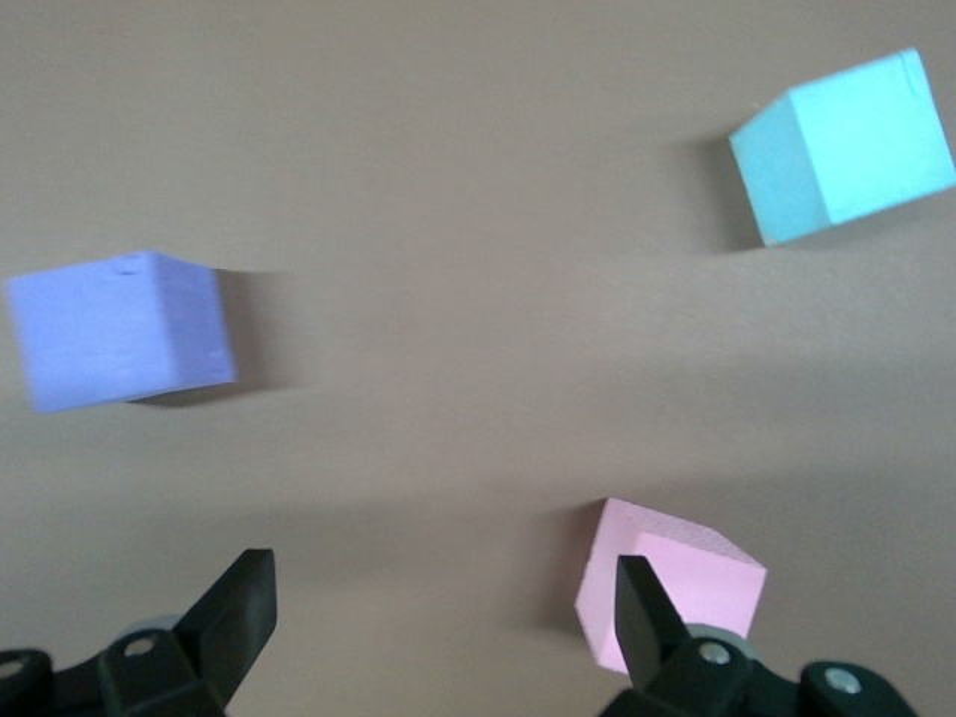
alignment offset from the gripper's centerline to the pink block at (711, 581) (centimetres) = right 10.8 and down 3.8
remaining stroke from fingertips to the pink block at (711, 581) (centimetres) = 8.0
